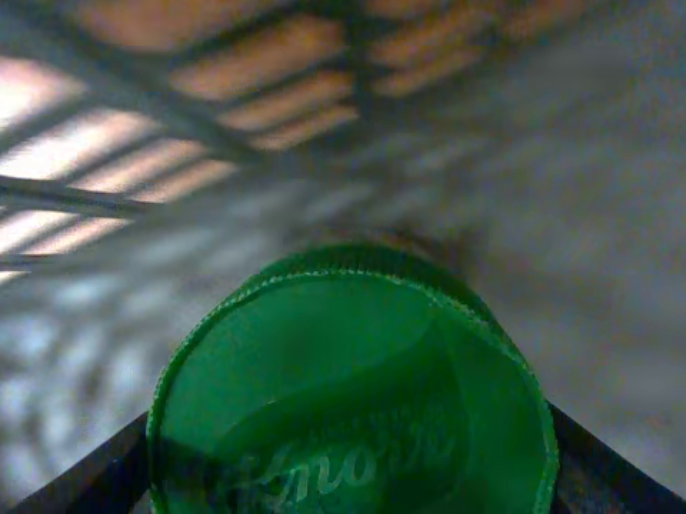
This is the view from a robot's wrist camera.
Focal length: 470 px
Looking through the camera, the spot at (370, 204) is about 15.1 cm away.
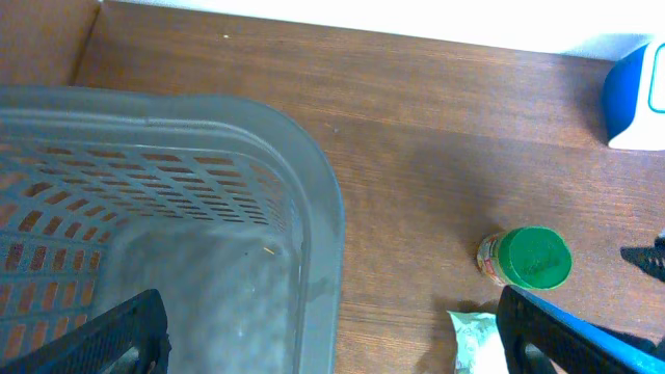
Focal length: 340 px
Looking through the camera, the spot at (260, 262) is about 41.8 cm away.
